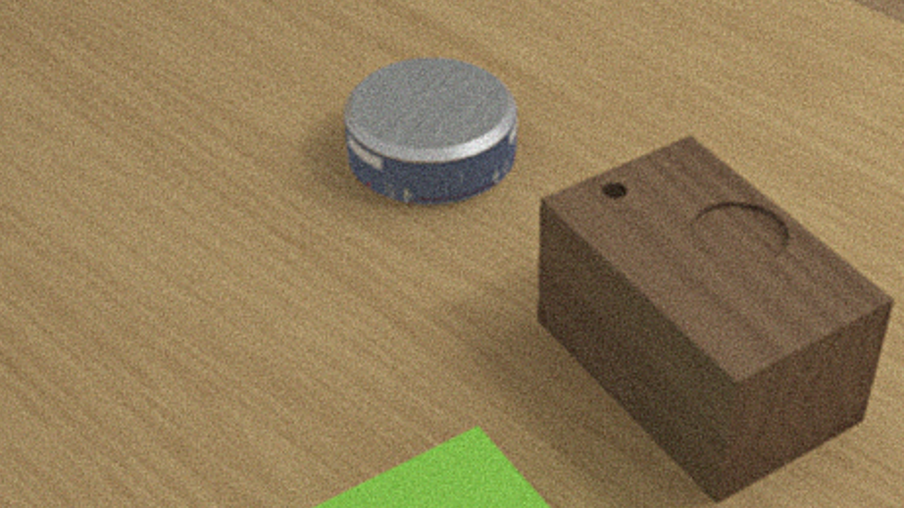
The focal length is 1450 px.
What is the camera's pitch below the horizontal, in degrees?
about 41 deg

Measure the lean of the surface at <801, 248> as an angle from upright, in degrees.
about 90 deg

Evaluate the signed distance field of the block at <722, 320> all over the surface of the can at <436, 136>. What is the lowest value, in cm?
about 8 centimeters

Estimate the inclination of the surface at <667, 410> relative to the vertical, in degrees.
about 0 deg

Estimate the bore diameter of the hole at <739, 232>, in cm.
about 4 centimeters

